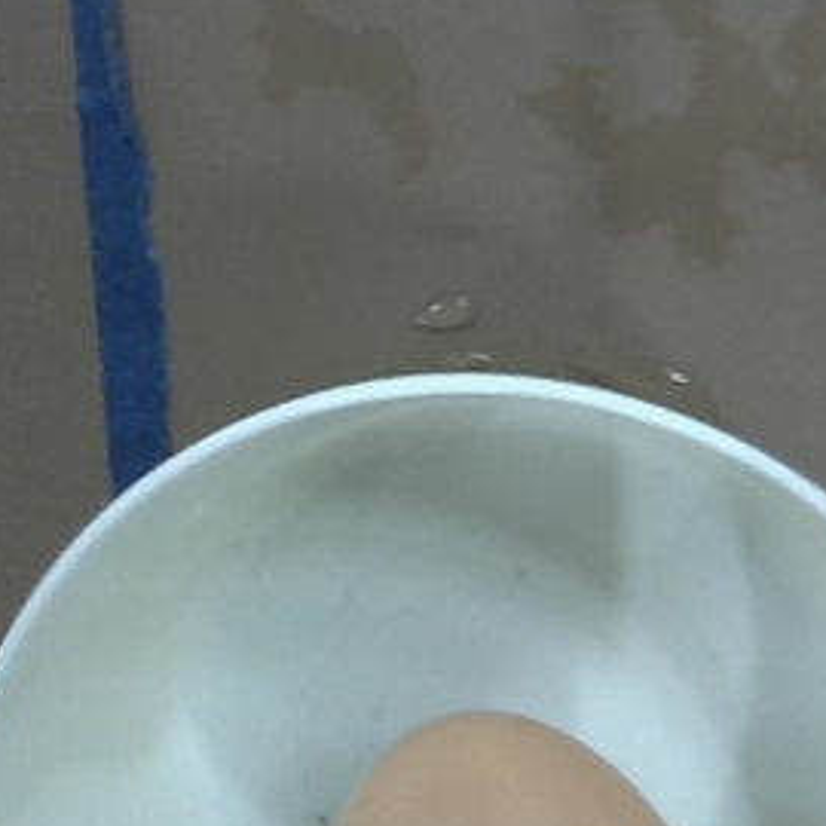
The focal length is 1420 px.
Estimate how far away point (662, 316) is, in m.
0.19
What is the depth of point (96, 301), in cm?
20.1
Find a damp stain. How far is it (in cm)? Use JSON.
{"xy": [316, 53], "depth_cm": 19.3}
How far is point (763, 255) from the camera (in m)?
0.19
